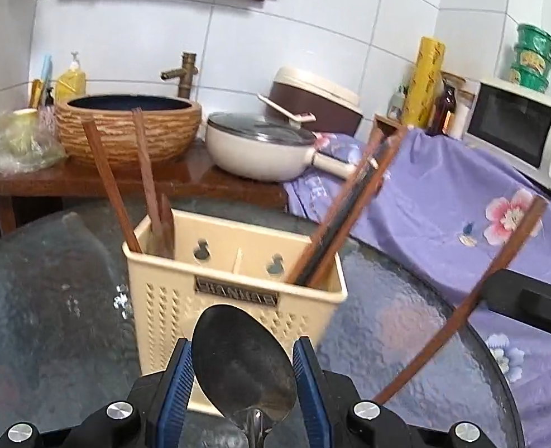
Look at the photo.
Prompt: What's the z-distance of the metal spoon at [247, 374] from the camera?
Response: approximately 117 millimetres

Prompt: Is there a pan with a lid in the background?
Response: Yes, there is.

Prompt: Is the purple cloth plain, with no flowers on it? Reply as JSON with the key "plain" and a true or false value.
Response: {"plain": false}

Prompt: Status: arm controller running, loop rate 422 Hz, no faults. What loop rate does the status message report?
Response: 422 Hz

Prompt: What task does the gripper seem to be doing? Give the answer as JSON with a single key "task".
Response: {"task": "moving a spoon to or from the cream utensil holder"}

